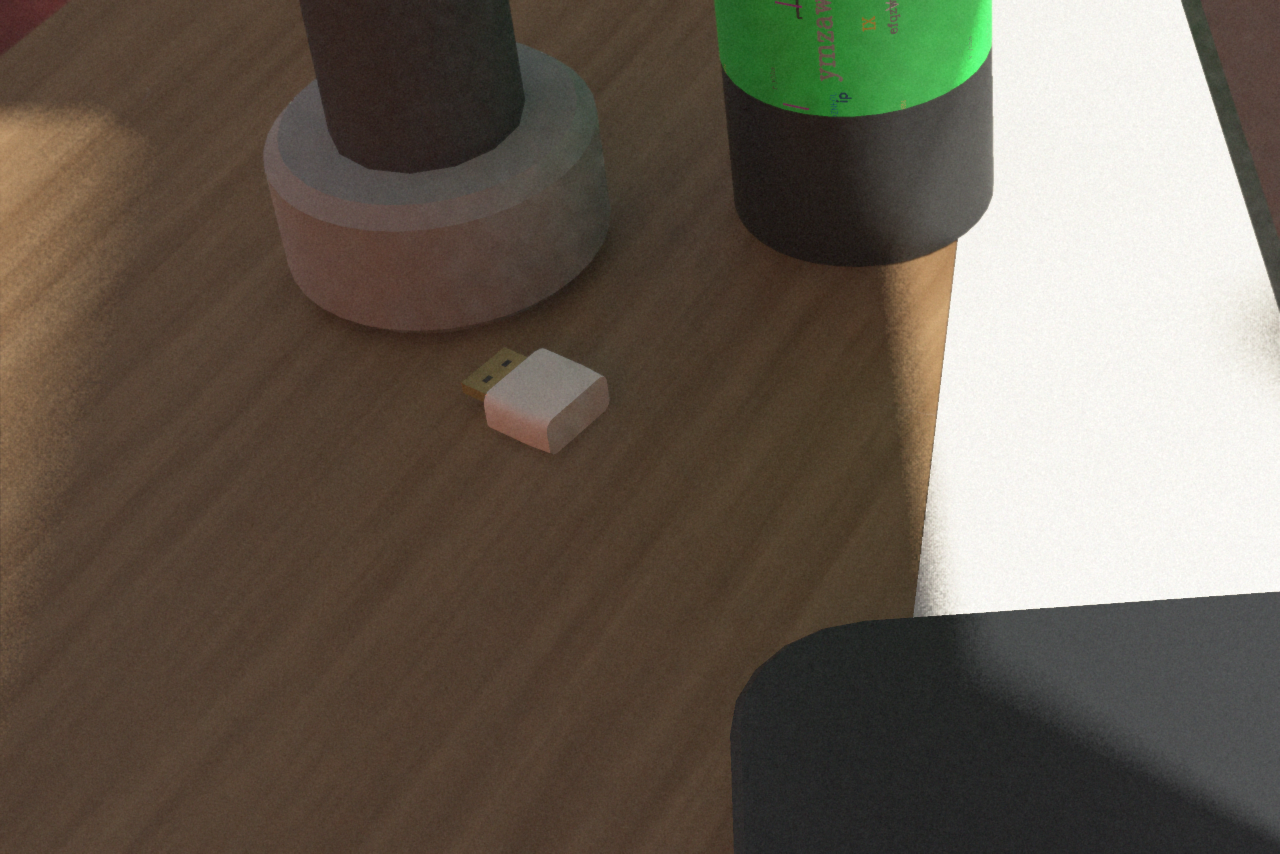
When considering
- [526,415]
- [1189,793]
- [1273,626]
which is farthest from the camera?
[526,415]

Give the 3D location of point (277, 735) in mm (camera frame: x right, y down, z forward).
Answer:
(-67, 57, 451)

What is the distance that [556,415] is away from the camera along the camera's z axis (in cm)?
49.8

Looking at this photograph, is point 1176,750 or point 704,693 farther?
point 704,693

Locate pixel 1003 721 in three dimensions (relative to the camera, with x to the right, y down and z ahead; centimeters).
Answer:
(6.3, 5.1, 42.1)

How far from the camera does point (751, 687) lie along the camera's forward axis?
43.3 centimetres

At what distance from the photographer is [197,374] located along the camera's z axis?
0.536 m

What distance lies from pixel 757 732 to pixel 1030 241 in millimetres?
163

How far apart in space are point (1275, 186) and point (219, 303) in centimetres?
30.0

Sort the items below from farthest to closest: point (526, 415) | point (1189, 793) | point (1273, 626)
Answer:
point (526, 415) → point (1273, 626) → point (1189, 793)

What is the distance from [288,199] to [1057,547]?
0.184 meters

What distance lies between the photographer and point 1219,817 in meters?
0.400

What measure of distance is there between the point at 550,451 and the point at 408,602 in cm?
4.8

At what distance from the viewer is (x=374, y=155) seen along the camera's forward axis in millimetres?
524

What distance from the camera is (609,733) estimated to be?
0.443m

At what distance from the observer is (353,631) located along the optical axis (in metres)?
0.470

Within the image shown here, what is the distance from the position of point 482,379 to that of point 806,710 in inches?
4.79

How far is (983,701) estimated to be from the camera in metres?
0.425

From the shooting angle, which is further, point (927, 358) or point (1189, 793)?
point (927, 358)

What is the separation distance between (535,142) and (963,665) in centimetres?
16.3

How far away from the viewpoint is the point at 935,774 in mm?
413

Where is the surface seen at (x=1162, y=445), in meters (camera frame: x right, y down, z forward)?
(0.104, 0.004, 0.485)

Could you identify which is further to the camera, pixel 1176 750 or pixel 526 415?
pixel 526 415
